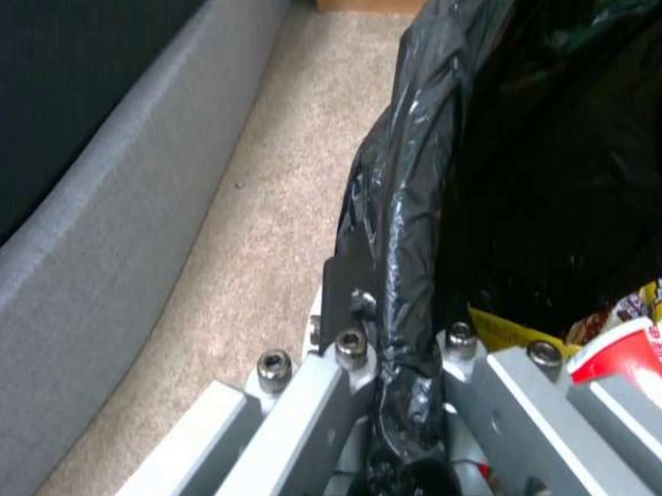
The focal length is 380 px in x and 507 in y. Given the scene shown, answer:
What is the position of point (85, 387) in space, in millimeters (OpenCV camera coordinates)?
(-293, 126, 445)

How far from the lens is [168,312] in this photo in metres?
0.53

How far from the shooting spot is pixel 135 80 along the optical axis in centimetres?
47.4

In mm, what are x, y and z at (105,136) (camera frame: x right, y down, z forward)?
(-262, -97, 435)

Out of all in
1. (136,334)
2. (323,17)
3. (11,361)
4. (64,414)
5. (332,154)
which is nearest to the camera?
(11,361)

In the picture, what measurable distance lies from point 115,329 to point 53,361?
0.231 ft

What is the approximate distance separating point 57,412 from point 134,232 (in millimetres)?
175

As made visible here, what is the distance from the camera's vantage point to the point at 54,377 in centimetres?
40.5

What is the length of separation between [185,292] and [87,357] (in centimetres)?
13.8

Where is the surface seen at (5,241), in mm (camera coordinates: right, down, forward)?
(-323, -5, 369)

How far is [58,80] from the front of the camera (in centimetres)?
39.0

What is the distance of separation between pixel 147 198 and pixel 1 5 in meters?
0.19

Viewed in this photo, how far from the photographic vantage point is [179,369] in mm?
479

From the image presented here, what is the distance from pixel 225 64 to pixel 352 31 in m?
0.30

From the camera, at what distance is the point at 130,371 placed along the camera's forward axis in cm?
49.2

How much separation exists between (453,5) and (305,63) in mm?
706

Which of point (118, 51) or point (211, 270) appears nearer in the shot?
point (118, 51)

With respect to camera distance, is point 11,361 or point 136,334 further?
point 136,334

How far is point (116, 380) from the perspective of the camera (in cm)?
48.1

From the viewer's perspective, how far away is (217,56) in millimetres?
596

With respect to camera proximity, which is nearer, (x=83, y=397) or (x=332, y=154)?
(x=83, y=397)

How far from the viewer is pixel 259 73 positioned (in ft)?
2.46

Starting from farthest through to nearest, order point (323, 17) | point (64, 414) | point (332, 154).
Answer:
point (323, 17)
point (332, 154)
point (64, 414)
